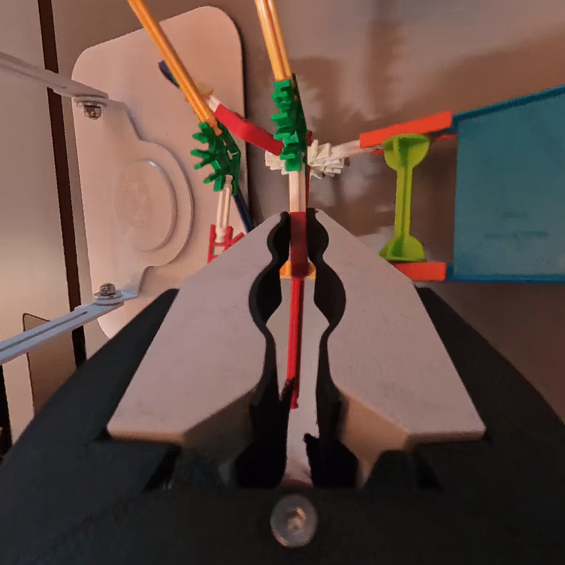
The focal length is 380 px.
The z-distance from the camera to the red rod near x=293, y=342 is 16.0 cm.
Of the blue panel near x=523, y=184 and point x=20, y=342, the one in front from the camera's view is the blue panel near x=523, y=184.
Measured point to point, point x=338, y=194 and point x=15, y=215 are 35.0 cm apart.
